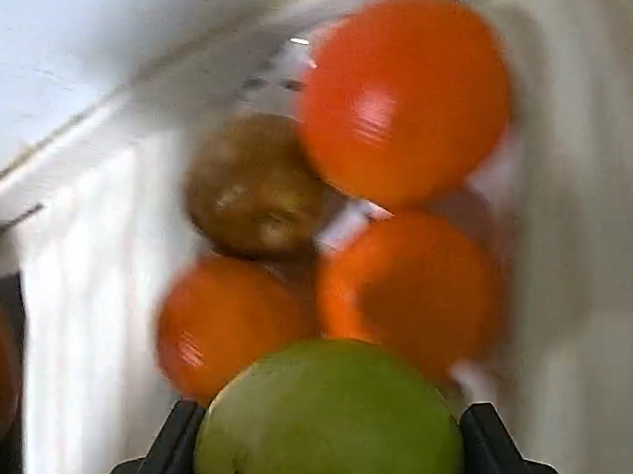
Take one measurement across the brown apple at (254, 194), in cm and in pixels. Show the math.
Real size ≈ 6.4 cm
Opposite edges: (216, 128), (291, 258)
Size in pixels = √((291 - 216)² + (258 - 128)²) = 150 px
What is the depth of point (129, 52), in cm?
28.9
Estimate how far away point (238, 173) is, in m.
0.211
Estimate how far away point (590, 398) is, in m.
0.183
